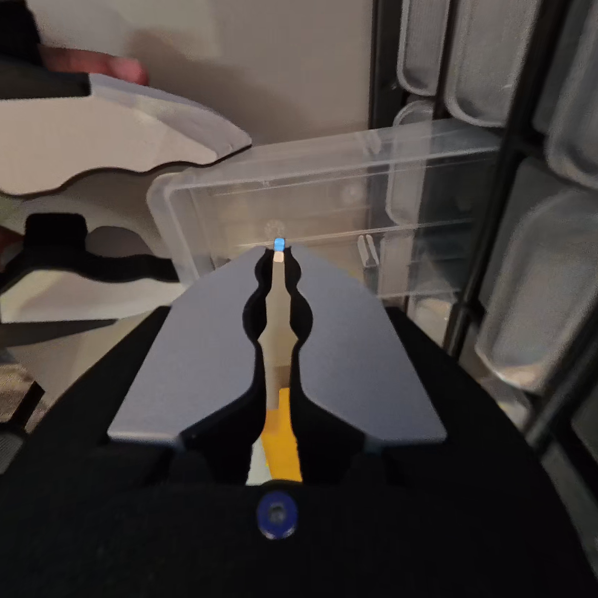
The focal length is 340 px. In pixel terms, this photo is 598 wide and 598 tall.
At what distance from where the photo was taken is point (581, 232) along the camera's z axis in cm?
7.0

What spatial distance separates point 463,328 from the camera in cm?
13.8

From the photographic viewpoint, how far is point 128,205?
209mm

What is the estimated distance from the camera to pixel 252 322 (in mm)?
96

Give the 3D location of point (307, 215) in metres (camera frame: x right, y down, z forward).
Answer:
(0.003, -0.033, 0.134)

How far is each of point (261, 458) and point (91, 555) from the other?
35.9 centimetres

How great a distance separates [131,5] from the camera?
5.71 inches

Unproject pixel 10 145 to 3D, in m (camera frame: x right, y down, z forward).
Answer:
(-0.080, -0.043, 0.088)

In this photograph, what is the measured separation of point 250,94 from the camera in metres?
0.17

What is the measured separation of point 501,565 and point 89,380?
0.251 feet

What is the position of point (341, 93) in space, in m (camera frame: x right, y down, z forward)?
(0.022, -0.111, 0.178)

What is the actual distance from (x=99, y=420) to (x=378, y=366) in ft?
0.19

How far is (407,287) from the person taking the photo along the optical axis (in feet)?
0.49

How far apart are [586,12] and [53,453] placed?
0.432 feet

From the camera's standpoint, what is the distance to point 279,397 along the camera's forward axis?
33.2 cm

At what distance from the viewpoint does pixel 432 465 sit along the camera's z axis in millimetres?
63
